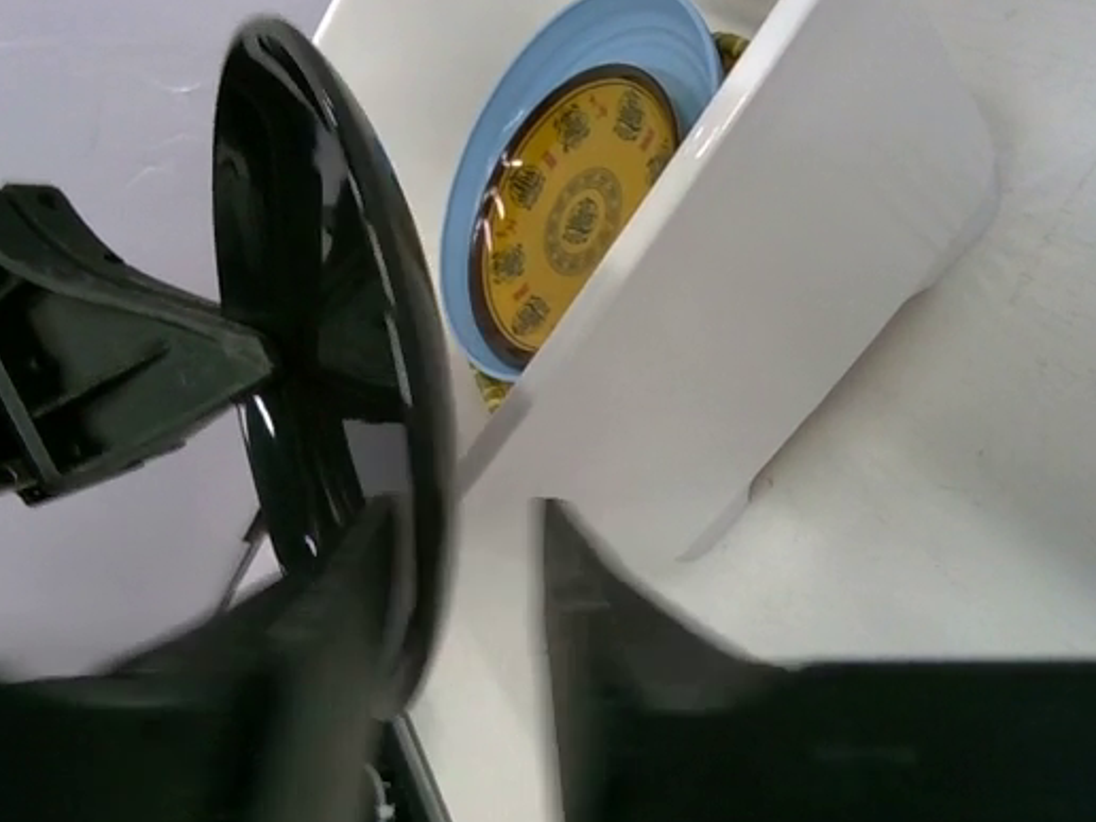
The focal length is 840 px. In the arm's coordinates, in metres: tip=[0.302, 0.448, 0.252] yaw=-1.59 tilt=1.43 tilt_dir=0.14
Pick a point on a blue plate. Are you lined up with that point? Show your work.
Blue plate: pixel (640, 24)
Going straight down, the gripper lands at: (983, 676)
Error right in the picture ≈ -0.039 m
Error up in the picture ≈ 0.283 m
Picture right, in the arm's axes = (cos(yaw), sin(yaw)) = (cos(-1.59), sin(-1.59)) = (-0.019, -1.000)
Picture up, in the arm's axes = (-sin(yaw), cos(yaw)) = (1.000, -0.019)
Move = error right × picture right + error up × picture up = -0.039 × (-0.019, -1.000) + 0.283 × (1.000, -0.019) = (0.284, 0.034) m
Goal = tip + move = (0.302, 0.448) + (0.284, 0.034) = (0.586, 0.482) m
Length of the move = √(0.284² + 0.034²) = 0.286 m
Lined up (within 0.02 m)? 0.286 ≥ 0.02, so no
